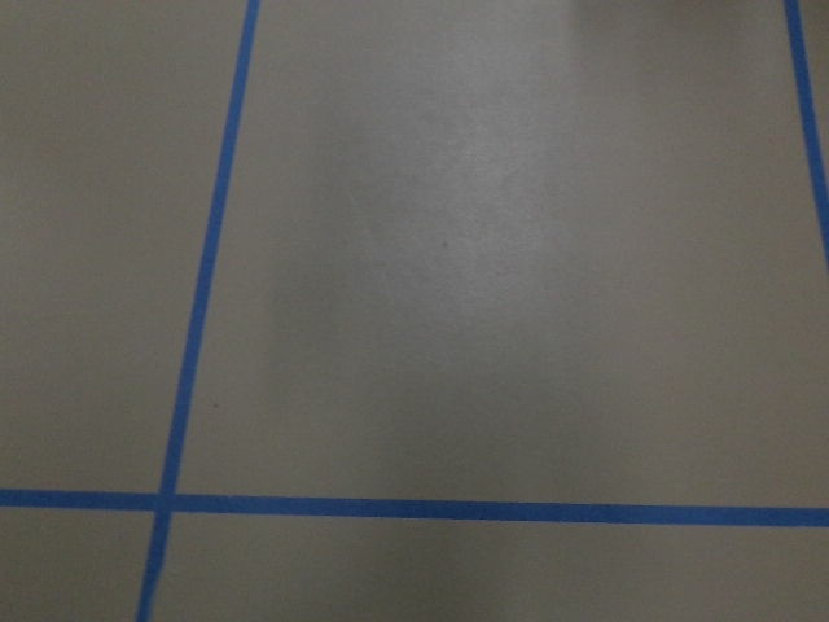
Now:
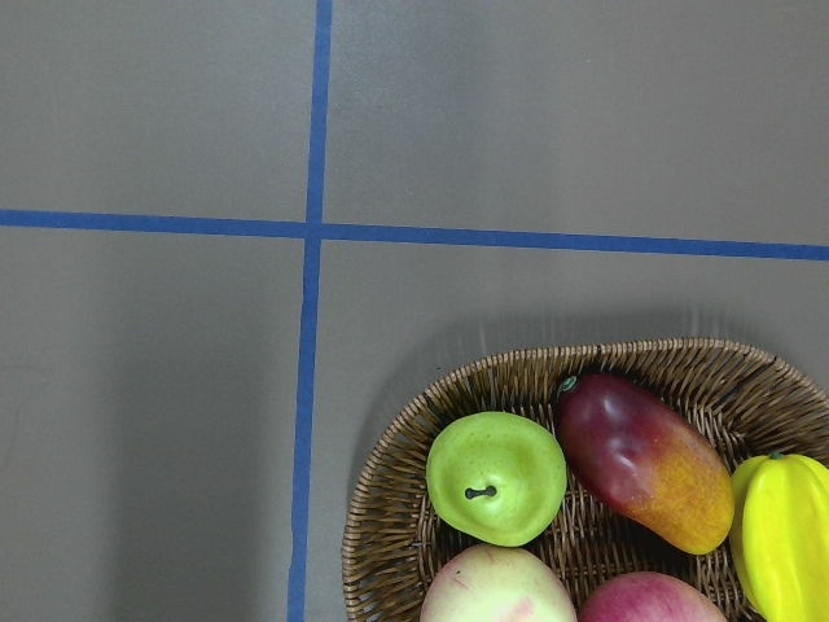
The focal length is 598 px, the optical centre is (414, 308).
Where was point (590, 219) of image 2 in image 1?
out of view
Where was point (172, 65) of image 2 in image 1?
[650, 337]
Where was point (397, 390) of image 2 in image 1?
out of view
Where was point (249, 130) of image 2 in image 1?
[740, 404]
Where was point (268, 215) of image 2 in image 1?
[779, 501]
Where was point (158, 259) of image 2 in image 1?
[665, 555]
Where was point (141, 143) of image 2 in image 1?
[630, 421]
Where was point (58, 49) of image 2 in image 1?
[534, 325]
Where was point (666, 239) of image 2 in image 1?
out of view
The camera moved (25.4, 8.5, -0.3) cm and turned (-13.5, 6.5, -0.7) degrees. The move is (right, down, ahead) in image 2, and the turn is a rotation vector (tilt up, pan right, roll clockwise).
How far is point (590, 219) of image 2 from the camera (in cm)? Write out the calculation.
In image 1: out of view, so can't triangulate
Estimated depth ~ 38.8 cm
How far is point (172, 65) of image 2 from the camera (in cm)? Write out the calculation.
In image 1: (650, 337)
Lens distortion: small
Corrected for the turn = (650, 337) rotated by (13.5, -6.5, 0.7) degrees = (578, 199)
Disparity in x = 578 - 172 = 406 px
Pixels from centre = 578 - 414 = 164 px
Depth = (focal length * move right - pixels from centre * move ahead) / disparity = (598 * 25.4 - 164 * (-0.3)) / 406 = (15189.2 - (-49.2)) / 406 = 15238.4 / 406 = 37.5 cm
